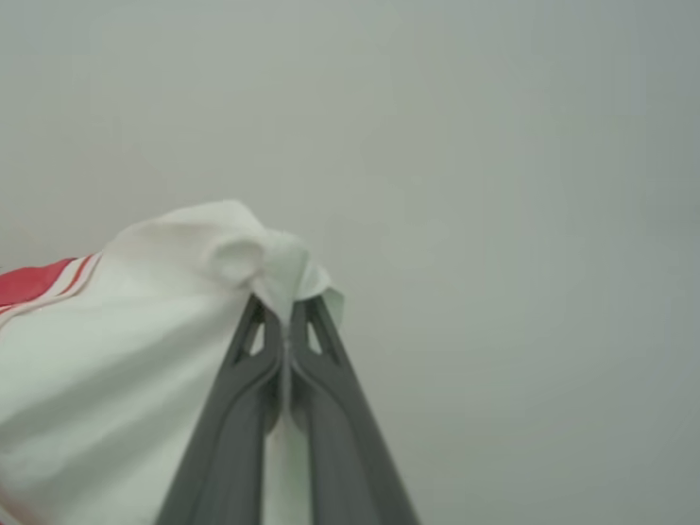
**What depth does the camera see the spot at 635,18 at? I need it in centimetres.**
37 centimetres

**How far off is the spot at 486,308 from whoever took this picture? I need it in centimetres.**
42 centimetres

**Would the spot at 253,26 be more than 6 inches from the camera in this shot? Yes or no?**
Yes

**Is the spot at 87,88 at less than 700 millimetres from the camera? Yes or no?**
Yes

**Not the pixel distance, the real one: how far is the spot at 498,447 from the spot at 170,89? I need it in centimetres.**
43 centimetres

